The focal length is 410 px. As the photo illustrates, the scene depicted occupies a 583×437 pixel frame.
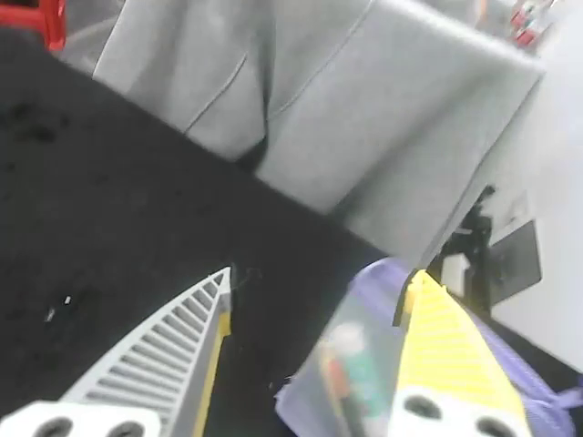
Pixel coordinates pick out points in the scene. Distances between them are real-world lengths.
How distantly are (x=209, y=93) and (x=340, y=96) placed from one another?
0.178 m

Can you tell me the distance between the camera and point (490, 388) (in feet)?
0.264

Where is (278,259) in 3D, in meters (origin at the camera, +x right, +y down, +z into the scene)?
(-0.003, 0.052, 0.455)

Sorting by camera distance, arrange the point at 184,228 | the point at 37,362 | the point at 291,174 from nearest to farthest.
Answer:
the point at 37,362, the point at 184,228, the point at 291,174

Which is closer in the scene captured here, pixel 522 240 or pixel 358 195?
pixel 358 195

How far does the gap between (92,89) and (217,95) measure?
0.153 meters

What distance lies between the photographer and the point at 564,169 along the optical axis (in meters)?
1.431

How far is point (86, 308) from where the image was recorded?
357 mm

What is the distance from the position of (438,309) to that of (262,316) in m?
0.315

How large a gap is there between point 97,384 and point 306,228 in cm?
42.4

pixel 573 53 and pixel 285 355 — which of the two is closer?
pixel 285 355

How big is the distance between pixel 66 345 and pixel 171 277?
0.340ft

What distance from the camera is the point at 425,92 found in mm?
501

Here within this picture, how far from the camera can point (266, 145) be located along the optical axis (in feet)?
1.979

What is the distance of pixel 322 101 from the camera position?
1.730ft

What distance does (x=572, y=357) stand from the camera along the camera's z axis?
1.026 meters

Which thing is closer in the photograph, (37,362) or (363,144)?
(37,362)

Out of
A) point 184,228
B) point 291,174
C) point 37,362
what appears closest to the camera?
point 37,362

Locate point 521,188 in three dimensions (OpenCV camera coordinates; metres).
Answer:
(0.926, -0.092, 1.602)

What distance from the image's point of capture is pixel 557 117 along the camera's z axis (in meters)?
1.576

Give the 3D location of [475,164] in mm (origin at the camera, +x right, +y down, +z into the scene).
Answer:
(261, -65, 558)

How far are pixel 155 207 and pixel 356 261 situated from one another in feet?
0.785

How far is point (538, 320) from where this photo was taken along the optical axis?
3.853ft
